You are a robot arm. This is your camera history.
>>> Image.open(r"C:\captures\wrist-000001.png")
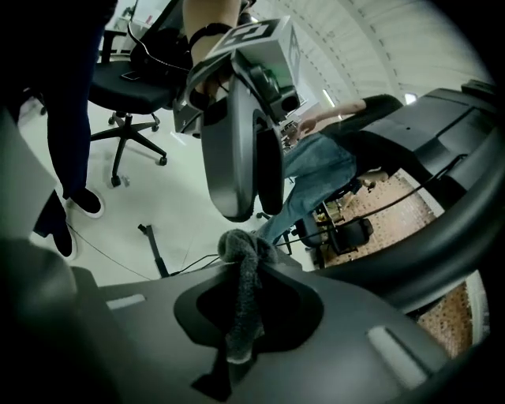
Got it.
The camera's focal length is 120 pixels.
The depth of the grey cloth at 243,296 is 7.1 cm.
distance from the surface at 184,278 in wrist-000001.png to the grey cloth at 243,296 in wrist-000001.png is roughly 4.2 cm
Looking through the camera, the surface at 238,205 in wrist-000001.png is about 6.3 cm away.
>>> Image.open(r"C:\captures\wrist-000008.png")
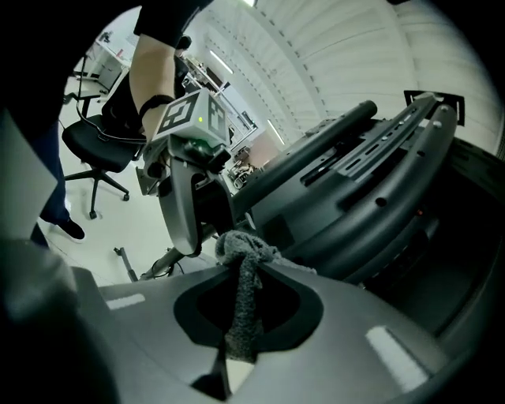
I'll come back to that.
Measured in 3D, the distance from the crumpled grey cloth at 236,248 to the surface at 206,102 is 15.7 cm.
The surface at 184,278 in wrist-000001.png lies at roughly 6.1 cm from the camera.
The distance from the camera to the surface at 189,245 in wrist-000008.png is 9.3 cm.
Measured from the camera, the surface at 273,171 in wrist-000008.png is 25.8 cm away.
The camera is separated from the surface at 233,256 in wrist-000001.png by 9.6 cm.
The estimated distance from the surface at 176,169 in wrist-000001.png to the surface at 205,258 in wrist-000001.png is 69.3 cm.
